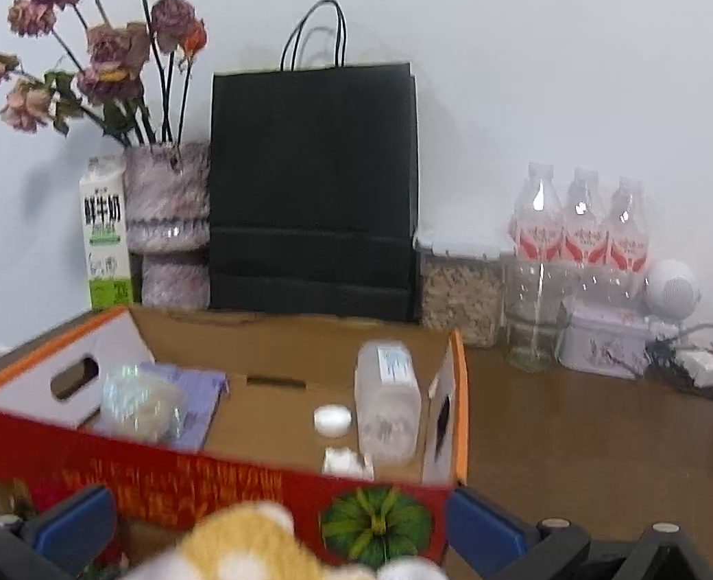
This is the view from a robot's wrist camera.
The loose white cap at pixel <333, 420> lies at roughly 40.2 cm from the camera.
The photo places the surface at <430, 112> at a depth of 65.4 cm.
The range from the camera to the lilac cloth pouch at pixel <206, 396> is 43.6 cm.
